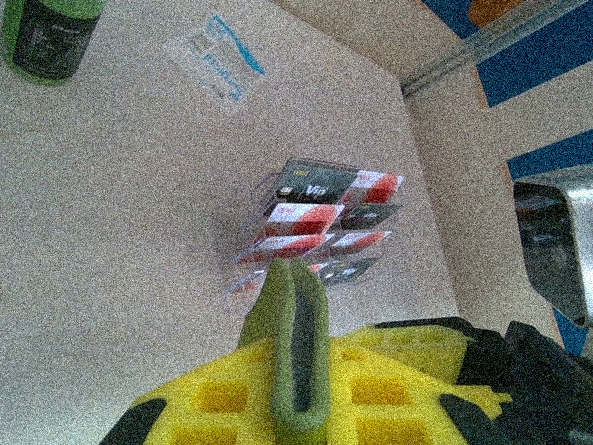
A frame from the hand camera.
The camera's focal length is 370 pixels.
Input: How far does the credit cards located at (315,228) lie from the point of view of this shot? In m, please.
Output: 0.348
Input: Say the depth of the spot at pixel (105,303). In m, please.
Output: 0.269
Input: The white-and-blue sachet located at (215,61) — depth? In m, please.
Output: 0.412
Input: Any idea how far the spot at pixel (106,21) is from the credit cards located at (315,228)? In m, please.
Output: 0.272
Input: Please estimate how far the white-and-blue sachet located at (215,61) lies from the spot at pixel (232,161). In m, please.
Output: 0.121
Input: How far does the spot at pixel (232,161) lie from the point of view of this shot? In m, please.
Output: 0.392
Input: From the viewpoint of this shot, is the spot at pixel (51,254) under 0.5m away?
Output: yep
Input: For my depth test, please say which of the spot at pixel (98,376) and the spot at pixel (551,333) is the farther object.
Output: spot at pixel (551,333)
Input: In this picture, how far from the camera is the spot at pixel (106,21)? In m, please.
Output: 0.334
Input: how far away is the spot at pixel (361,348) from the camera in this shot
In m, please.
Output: 0.083
